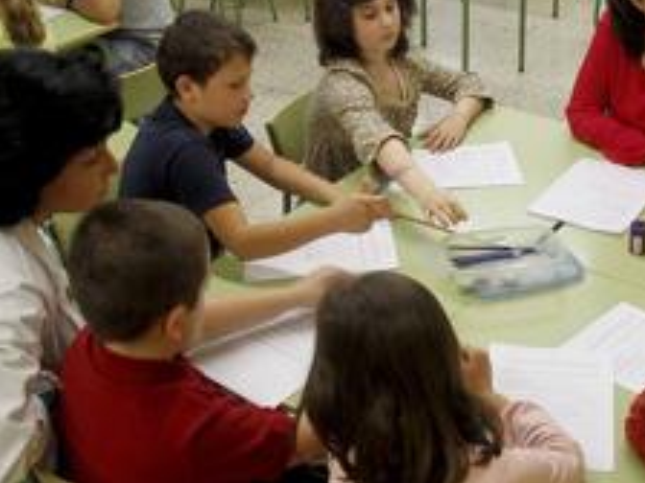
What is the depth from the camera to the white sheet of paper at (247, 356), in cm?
187.5
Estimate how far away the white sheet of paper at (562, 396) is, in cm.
179.2
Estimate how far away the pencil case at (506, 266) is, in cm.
214.3
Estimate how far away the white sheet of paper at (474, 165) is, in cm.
257.6
